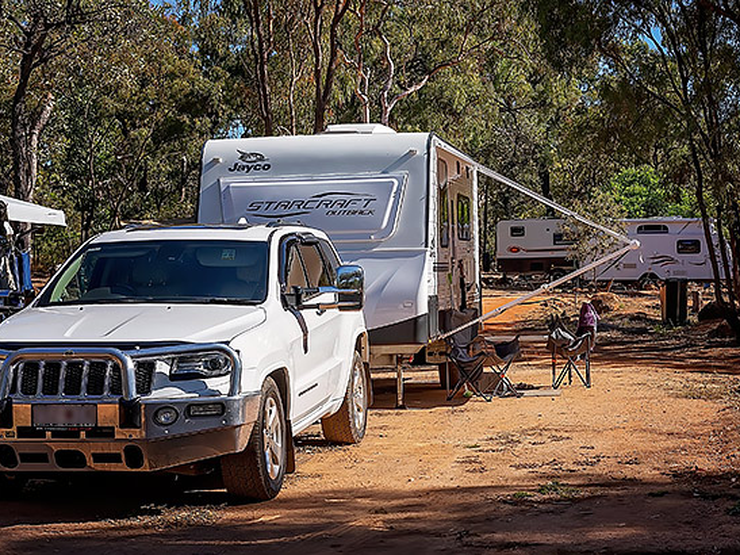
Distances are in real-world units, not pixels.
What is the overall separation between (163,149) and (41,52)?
22155mm

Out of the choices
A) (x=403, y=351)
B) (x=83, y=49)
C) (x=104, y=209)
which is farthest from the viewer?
(x=104, y=209)

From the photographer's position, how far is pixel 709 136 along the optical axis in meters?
20.1

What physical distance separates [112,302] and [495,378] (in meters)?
6.59

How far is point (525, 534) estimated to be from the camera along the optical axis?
628 centimetres

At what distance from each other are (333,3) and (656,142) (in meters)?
10.9

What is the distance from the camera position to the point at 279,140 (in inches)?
494

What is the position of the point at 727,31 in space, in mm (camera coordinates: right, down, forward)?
(5975, -4108, 19394)

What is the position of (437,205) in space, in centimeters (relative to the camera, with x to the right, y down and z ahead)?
(73, -78, 1248)

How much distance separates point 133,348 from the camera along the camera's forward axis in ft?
21.9

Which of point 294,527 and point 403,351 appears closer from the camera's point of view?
point 294,527

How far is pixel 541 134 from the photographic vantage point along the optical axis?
173 ft

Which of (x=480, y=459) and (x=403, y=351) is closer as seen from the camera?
(x=480, y=459)

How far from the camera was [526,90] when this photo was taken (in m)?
42.7

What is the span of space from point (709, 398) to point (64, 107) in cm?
3417

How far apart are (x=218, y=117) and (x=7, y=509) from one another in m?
40.0

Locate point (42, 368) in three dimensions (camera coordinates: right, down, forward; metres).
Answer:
(-1.89, 0.53, 6.67)

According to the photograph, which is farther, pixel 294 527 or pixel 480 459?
pixel 480 459

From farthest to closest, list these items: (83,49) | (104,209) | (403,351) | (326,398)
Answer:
1. (104,209)
2. (83,49)
3. (403,351)
4. (326,398)

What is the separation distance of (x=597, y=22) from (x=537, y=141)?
107ft

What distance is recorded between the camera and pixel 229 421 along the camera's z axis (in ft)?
21.9

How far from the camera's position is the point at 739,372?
640 inches

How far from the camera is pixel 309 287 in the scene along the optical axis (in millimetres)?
8883
